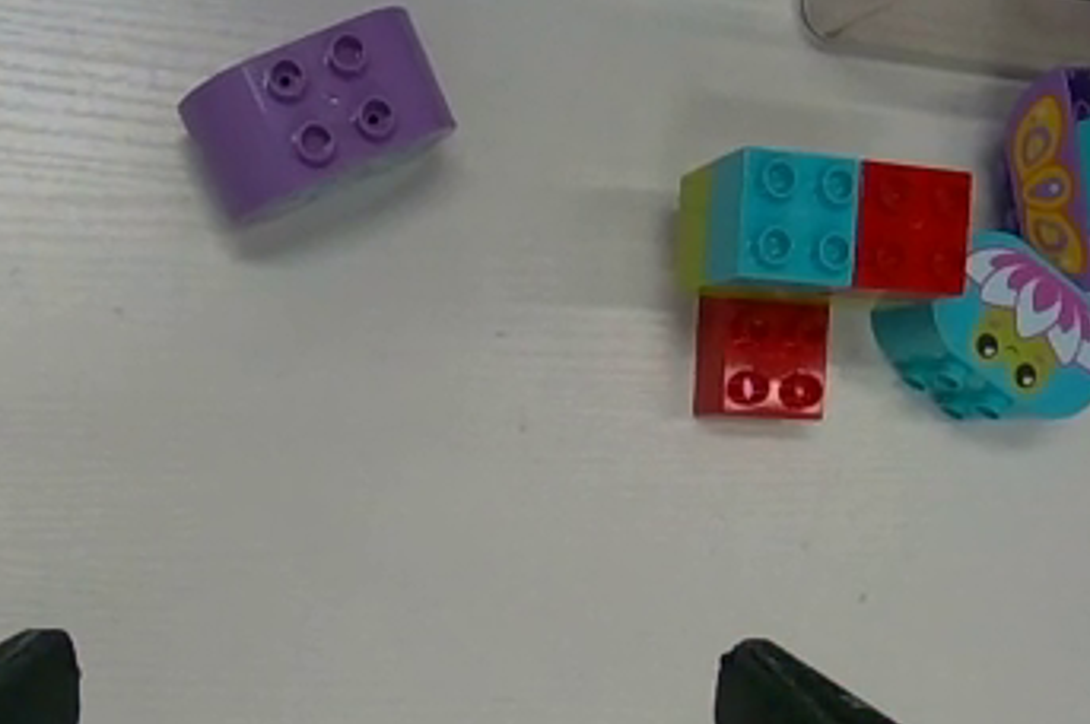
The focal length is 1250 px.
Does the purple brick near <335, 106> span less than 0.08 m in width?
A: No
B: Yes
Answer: B: Yes
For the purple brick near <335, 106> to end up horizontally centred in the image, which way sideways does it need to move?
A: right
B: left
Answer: A: right
